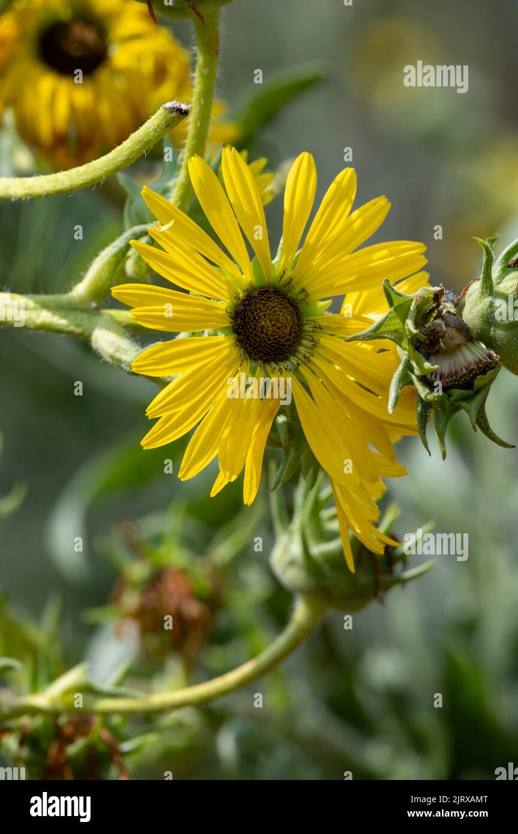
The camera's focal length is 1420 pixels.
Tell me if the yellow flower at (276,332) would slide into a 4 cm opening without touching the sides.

no

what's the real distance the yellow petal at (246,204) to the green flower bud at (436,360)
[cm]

6.6 cm

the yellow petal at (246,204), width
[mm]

7 mm

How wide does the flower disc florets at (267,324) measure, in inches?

0.8 in

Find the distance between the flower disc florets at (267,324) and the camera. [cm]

38.0 cm

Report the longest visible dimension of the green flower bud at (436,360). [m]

0.049 m

